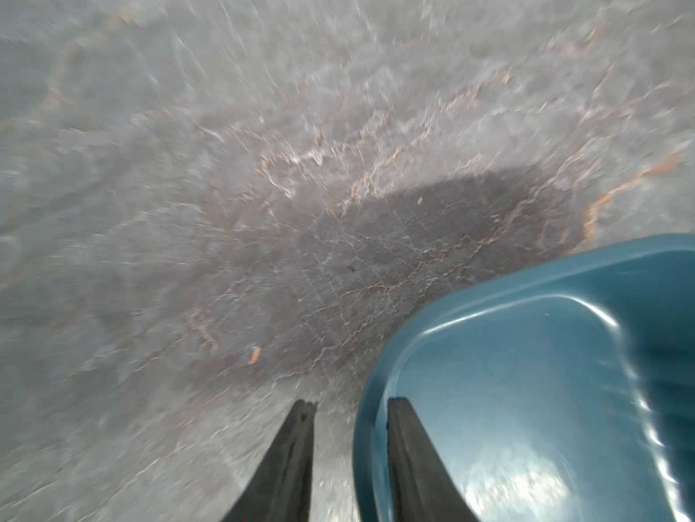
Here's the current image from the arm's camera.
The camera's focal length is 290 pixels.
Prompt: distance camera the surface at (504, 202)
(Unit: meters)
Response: about 0.173 meters

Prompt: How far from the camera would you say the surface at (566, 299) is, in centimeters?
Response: about 15.9 centimeters

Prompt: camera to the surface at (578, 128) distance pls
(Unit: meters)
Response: about 0.181 meters

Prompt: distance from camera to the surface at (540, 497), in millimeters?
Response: about 148 millimeters

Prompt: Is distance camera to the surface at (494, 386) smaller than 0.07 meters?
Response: no

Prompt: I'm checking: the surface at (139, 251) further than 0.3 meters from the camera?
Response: no

